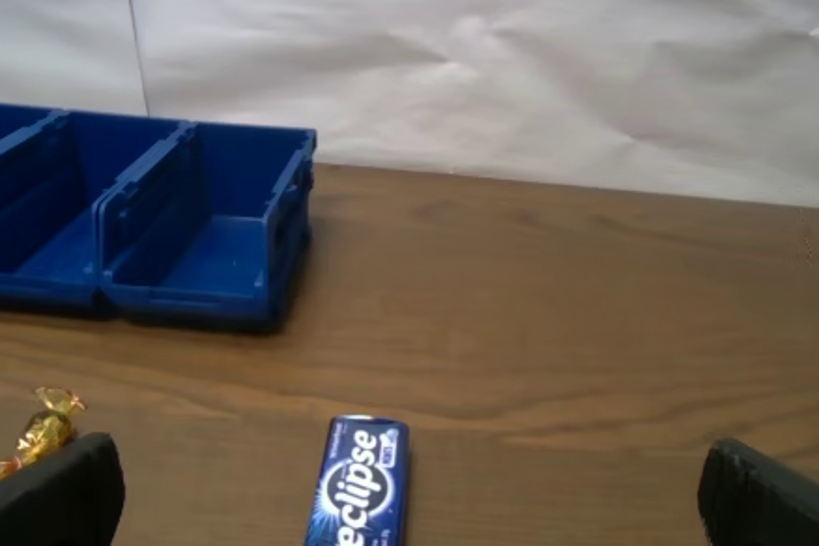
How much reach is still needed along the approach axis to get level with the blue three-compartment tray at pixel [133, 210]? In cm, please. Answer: ~26.5cm
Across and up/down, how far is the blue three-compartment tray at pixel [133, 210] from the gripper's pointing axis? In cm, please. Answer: 17.8cm left and 8.2cm down
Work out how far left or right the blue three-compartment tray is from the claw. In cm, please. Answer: 17.8cm left
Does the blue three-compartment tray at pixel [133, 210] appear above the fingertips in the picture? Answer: yes
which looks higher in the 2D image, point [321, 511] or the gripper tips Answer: the gripper tips
